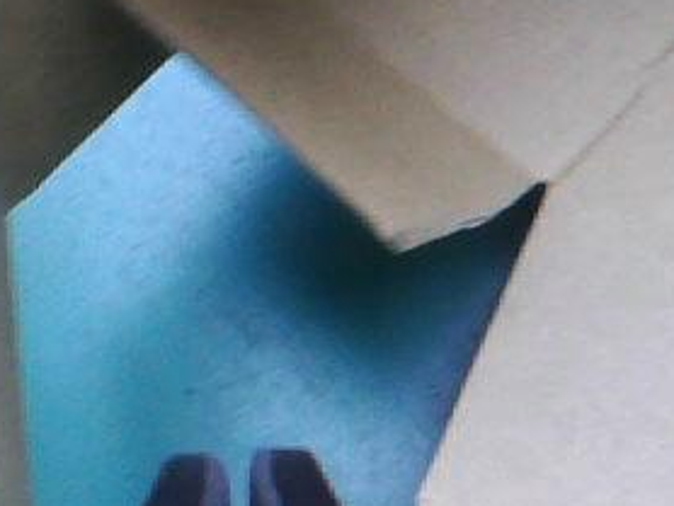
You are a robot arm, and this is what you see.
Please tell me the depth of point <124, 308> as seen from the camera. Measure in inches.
14.0 inches.
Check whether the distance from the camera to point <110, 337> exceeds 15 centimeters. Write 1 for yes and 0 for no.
1
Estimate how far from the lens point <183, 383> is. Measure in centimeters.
34.6 centimeters.
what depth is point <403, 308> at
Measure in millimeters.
350 millimeters.
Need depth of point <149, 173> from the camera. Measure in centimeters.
37.0 centimeters.
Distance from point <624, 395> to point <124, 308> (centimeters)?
14.4 centimeters.
